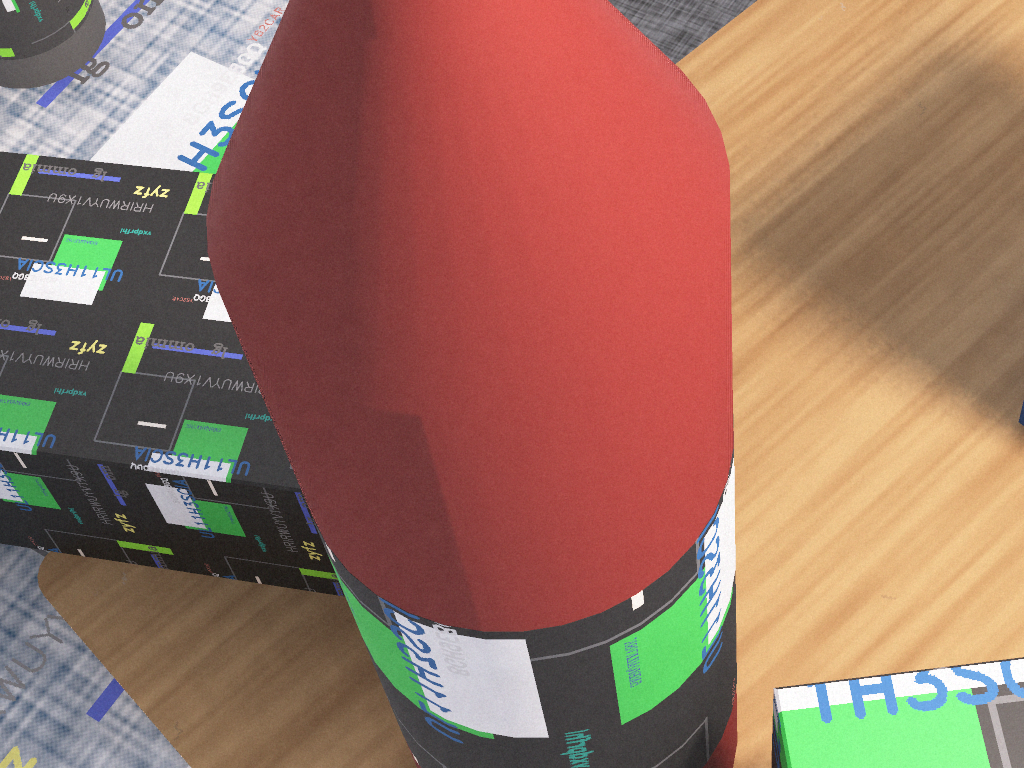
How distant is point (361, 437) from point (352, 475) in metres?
0.016

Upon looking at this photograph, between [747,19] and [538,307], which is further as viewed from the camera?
[747,19]

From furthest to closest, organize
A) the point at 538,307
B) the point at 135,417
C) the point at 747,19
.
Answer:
the point at 747,19, the point at 135,417, the point at 538,307

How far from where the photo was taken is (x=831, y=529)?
519 millimetres

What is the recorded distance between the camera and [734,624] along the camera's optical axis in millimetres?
421

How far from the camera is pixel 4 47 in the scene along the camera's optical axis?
636mm

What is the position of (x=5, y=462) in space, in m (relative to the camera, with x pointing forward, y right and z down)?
(0.497, -0.139, 0.022)

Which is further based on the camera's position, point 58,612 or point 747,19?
point 747,19

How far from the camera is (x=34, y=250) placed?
0.527 meters

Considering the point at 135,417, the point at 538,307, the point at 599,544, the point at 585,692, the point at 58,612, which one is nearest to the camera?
the point at 538,307

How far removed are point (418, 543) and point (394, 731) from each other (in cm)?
19.6

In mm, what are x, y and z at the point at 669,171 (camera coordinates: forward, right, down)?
(279, 24, -33)

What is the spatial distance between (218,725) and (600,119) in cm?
29.2

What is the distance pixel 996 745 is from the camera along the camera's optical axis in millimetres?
385

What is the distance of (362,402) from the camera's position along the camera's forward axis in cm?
28.0

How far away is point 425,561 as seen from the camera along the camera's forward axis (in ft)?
1.057

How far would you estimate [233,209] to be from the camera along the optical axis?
288 mm

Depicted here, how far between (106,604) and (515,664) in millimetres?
215

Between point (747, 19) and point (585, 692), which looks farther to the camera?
point (747, 19)

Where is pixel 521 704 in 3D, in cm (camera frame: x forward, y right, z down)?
(37.1, 0.2, 6.6)

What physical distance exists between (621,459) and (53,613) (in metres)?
0.285

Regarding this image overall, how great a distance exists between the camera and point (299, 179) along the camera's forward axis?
26.8 centimetres

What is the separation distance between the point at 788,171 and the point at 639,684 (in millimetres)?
261
